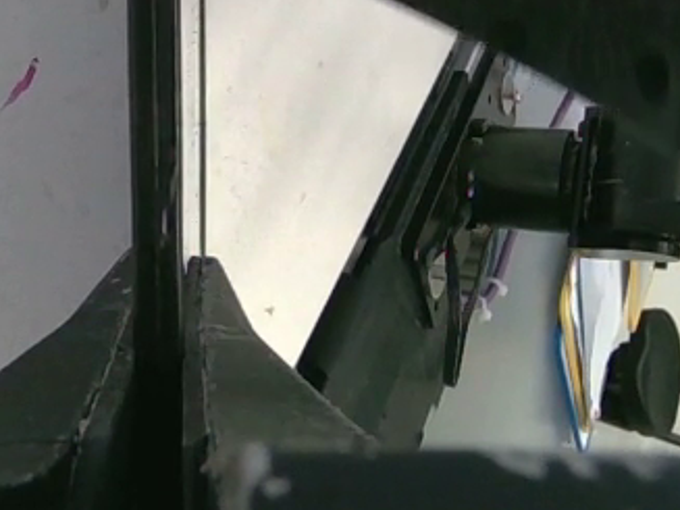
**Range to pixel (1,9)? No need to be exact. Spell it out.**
Twenty-two centimetres.

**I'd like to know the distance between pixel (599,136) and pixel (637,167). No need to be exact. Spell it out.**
Three centimetres.

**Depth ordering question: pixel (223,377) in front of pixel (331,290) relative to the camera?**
Yes.

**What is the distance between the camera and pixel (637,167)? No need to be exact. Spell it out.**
Forty-nine centimetres.

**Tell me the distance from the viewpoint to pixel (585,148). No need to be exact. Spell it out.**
Fifty-three centimetres.

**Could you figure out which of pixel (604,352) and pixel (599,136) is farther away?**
Pixel (604,352).

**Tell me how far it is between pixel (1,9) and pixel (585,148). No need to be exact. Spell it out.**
Thirty-eight centimetres.

